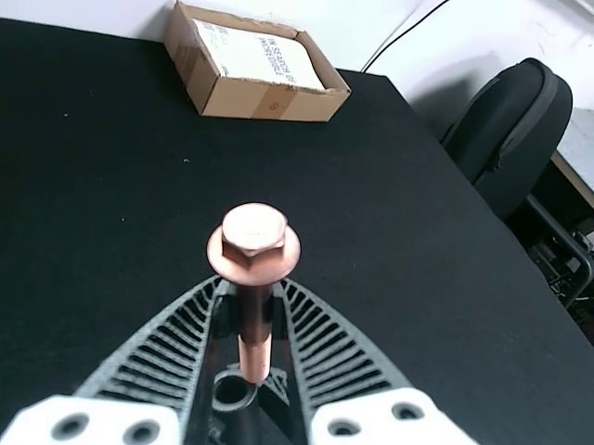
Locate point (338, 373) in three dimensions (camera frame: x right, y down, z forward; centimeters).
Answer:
(1.0, 3.1, 8.4)

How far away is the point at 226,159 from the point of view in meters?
0.393

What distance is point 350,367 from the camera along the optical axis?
0.085 meters

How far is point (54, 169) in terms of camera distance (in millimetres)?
297

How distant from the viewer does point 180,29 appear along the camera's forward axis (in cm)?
39.6

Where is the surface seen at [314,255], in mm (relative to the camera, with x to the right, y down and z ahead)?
(25, 36, 380)

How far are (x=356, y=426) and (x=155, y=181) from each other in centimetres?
29.7

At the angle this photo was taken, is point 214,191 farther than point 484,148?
No

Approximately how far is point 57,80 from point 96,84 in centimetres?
3.1

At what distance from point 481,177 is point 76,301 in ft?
2.300

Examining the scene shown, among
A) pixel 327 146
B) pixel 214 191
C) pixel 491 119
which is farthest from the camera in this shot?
pixel 491 119

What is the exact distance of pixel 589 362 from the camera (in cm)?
50.9

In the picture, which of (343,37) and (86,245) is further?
(343,37)

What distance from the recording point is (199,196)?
0.351 metres

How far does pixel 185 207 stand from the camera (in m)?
0.337

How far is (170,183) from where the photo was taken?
343mm

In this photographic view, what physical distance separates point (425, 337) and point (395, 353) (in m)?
0.046

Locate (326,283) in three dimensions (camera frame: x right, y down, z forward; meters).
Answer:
(0.034, 0.059, 0.368)

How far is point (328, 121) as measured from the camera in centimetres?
52.2

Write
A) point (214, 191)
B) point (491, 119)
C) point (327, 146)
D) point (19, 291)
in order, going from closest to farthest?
point (19, 291) → point (214, 191) → point (327, 146) → point (491, 119)

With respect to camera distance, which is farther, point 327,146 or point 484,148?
point 484,148

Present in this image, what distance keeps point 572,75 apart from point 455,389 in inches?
33.79

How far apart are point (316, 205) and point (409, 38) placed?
0.328m
